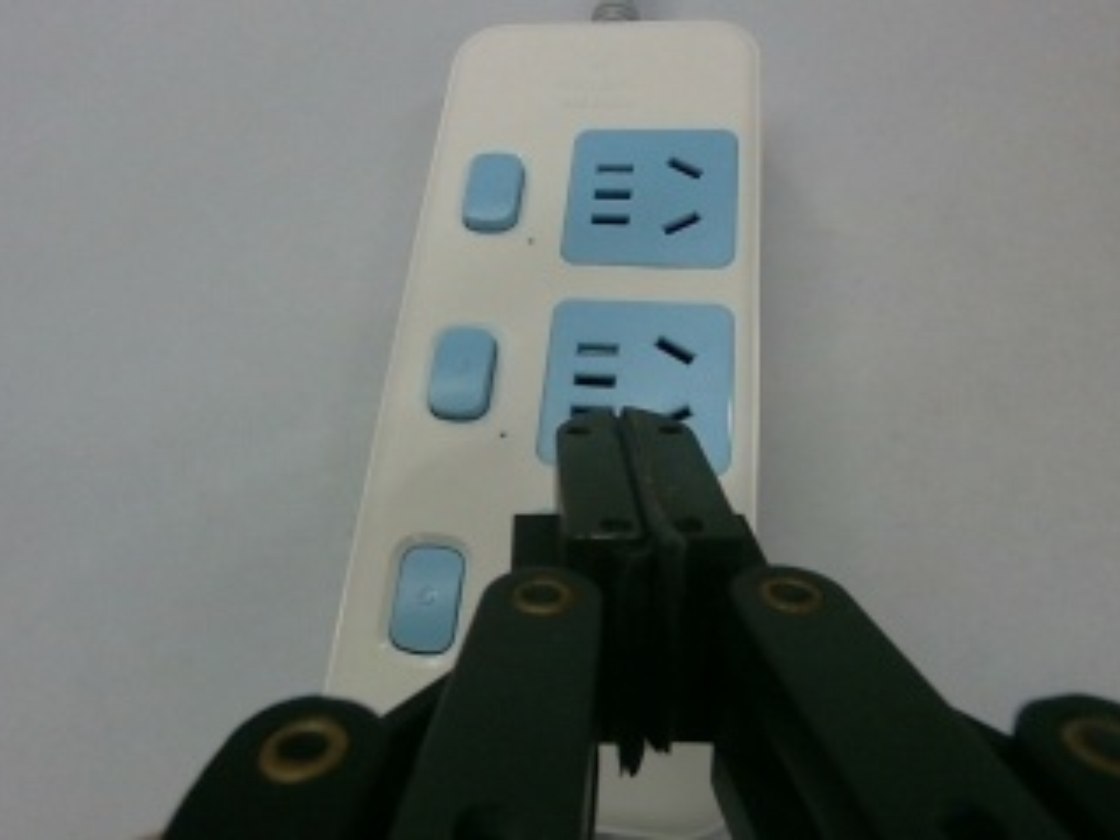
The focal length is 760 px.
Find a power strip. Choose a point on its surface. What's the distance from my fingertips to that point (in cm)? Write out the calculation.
Where the fingertips would meet: pixel (625, 463), depth ≈ 11.2 cm
Power strip: pixel (579, 306), depth ≈ 14.7 cm
Forward = object depth - fingertip depth = 14.7 - 11.2 = 3.5 cm
Right of the fingertips ≈ -0.6 cm
Down from the fingertips ≈ -2.8 cm
Straight-line distance = √(forward² + right² + down²) = √(3.5² + (-0.6)² + (-2.8)²) = 4.5 cm
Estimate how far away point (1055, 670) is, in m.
0.141
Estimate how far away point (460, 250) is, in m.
0.155
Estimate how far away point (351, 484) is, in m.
0.171
